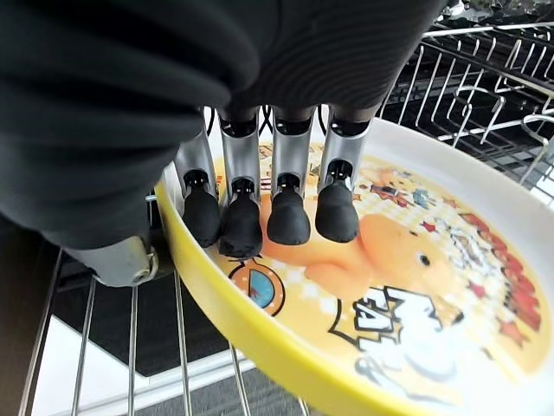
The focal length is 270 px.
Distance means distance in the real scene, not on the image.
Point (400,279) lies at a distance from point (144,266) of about 124 millimetres.
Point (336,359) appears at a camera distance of 107 millimetres.
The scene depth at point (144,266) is 90 millimetres.
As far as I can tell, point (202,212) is 109 millimetres from the camera.
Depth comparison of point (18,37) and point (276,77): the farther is point (276,77).
